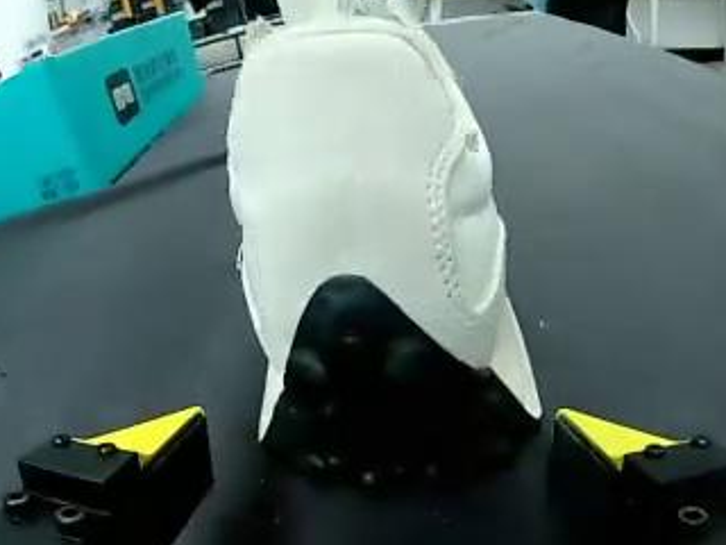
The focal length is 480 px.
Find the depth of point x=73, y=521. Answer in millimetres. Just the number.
58
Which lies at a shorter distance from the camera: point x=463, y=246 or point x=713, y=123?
point x=463, y=246
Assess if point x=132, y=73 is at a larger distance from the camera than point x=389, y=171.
Yes.
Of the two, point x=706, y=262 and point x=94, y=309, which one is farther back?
point x=94, y=309
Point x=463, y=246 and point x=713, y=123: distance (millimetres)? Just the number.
332
